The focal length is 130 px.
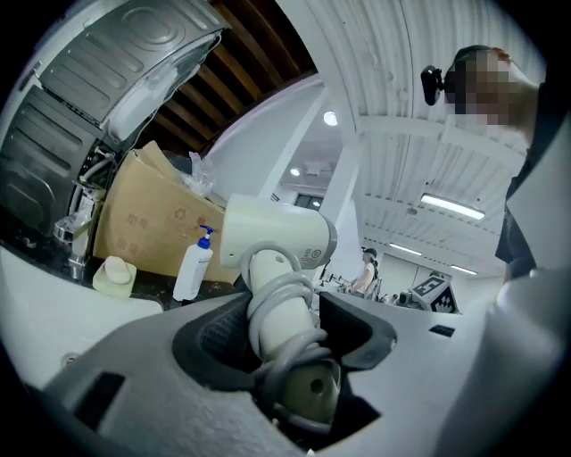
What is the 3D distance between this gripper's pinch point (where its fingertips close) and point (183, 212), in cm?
35.3

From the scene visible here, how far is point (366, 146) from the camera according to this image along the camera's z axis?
1723 millimetres

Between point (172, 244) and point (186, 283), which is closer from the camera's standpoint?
point (186, 283)

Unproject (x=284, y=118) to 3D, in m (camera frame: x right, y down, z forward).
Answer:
(-0.006, -1.013, 1.049)

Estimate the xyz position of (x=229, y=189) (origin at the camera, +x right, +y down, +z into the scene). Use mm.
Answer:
(-438, -299, 1007)

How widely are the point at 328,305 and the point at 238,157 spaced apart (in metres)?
1.39

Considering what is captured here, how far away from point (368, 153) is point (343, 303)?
8.199ft

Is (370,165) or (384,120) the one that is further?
(370,165)

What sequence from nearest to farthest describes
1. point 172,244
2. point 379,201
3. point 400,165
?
point 172,244, point 400,165, point 379,201

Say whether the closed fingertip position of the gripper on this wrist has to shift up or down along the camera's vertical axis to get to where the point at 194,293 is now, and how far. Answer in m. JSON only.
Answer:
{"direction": "down", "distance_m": 0.124}

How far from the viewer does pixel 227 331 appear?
0.07 metres

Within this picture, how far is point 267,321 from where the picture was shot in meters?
0.08

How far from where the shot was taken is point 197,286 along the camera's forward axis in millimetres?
306

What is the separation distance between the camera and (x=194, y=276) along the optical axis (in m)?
0.28

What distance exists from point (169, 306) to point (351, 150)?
2.18m

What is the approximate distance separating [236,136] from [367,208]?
3.41 m

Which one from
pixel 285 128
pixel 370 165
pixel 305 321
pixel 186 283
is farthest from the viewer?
pixel 370 165

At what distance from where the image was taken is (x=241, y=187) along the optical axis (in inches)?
36.26

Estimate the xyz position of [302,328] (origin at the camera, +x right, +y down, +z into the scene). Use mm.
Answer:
(12, 66, 75)

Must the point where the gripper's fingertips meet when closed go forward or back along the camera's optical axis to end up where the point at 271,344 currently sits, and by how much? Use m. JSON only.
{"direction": "back", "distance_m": 0.040}

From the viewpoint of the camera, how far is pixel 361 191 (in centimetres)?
265.0

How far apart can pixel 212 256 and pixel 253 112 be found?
214.7cm

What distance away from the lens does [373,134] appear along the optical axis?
1.46 meters

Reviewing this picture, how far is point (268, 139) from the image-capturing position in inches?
39.52

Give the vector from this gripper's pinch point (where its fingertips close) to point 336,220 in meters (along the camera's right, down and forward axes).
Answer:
(0.545, -0.130, 1.268)

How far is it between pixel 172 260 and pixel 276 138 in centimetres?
104.5

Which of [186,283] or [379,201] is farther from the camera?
[379,201]
